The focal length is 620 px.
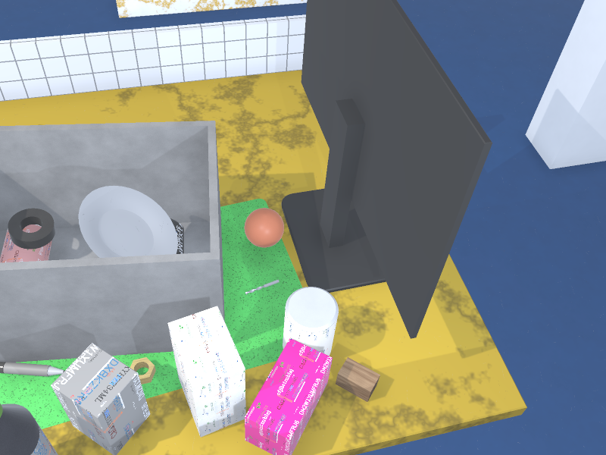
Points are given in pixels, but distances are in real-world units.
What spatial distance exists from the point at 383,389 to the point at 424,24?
2.228 metres

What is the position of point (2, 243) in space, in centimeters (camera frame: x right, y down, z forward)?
(-49.7, 2.7, 102.8)

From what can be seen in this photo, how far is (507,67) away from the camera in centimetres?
259.7

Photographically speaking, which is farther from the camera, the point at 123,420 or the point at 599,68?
the point at 599,68

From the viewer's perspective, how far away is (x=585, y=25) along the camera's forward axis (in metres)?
1.920

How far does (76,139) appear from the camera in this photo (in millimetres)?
913

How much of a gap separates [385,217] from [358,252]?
8.81 inches

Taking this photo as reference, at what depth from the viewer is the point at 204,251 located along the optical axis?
1043 mm

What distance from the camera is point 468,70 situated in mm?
2566

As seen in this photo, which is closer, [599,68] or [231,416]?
[231,416]

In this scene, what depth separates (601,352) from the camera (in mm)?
1739

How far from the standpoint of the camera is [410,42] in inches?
26.60

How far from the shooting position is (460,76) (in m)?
2.539

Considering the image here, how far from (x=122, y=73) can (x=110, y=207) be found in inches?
19.22

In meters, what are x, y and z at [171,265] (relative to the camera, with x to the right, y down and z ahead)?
(-0.161, 0.046, 0.763)

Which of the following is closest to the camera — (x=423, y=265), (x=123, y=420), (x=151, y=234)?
(x=423, y=265)

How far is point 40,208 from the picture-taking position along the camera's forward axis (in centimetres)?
101.4

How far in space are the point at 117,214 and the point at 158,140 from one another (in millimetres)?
128

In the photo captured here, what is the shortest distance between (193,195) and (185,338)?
32.7 cm

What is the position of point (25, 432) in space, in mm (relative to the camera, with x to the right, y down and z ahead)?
(-302, 223, 677)

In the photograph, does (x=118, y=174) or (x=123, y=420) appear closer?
(x=123, y=420)

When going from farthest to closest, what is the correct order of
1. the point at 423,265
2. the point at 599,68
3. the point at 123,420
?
the point at 599,68 > the point at 123,420 > the point at 423,265

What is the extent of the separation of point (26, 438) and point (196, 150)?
467mm
